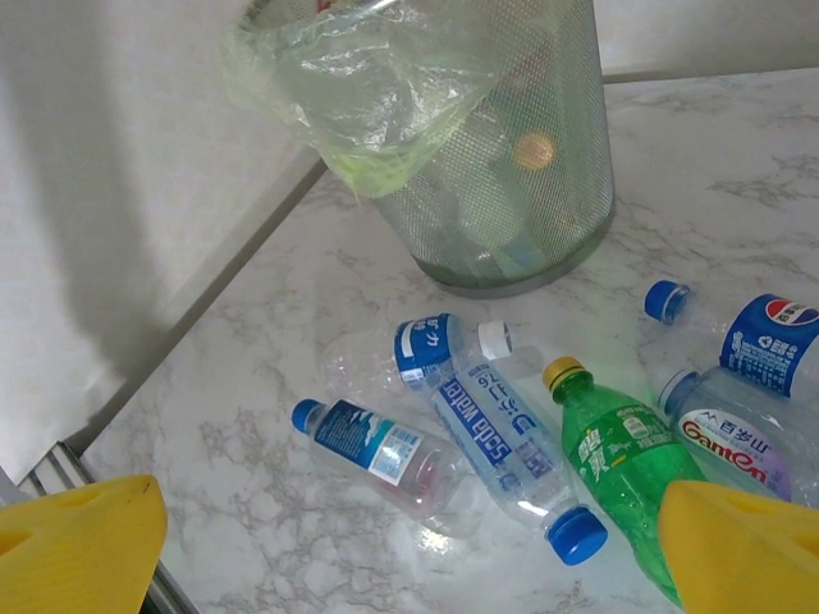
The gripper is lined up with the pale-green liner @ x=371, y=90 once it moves three centimetres to the left and seven centimetres up.
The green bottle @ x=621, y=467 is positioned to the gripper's right.
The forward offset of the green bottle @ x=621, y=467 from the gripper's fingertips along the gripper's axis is fifteen centimetres.
